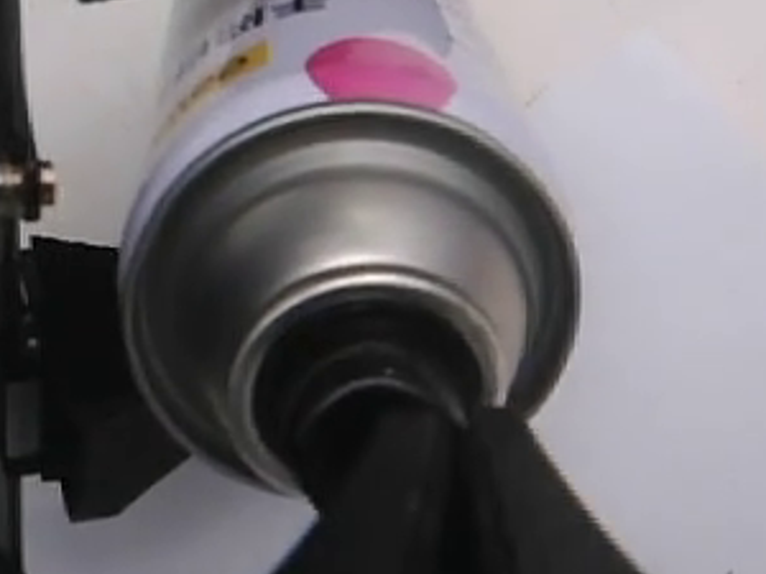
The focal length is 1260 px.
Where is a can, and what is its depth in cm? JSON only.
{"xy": [348, 238], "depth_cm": 14.2}
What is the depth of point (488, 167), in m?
0.152
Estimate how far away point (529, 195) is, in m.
0.155
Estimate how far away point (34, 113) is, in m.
0.358
